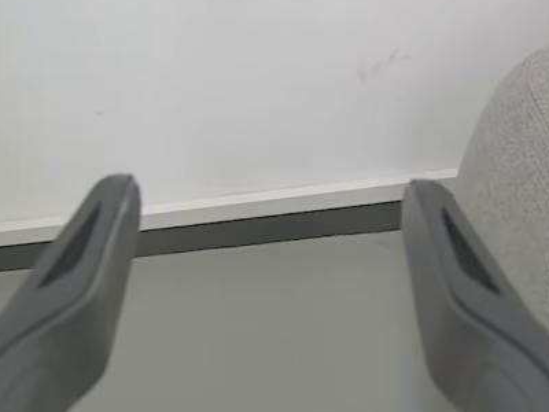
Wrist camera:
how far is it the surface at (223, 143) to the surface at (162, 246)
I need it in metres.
roughly 0.163 metres
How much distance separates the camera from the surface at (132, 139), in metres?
roughly 0.709 metres
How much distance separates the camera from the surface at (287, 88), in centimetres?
roughly 66.4 centimetres
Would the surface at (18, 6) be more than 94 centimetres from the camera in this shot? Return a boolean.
false
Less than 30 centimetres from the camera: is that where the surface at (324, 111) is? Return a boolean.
false
